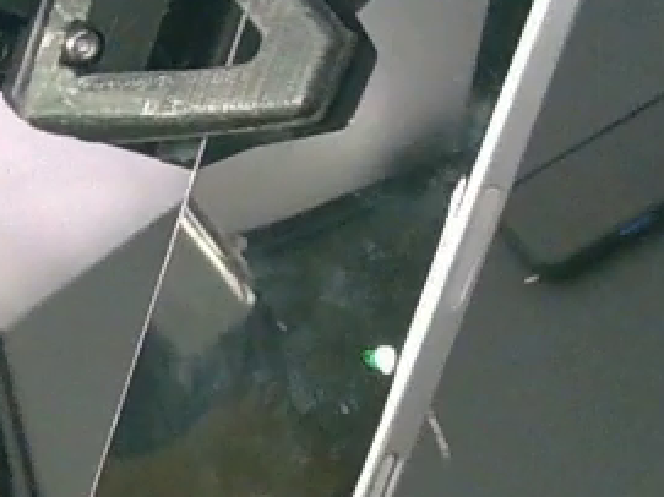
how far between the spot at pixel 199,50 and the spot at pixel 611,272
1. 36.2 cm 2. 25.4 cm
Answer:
1
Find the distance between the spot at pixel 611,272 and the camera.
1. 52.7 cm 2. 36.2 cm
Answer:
1
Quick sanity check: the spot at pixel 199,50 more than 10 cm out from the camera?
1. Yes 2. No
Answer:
1
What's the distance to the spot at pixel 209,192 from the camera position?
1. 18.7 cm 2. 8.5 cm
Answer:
1
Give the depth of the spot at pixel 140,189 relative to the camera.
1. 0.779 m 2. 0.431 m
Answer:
1
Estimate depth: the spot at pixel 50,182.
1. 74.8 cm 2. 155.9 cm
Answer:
1
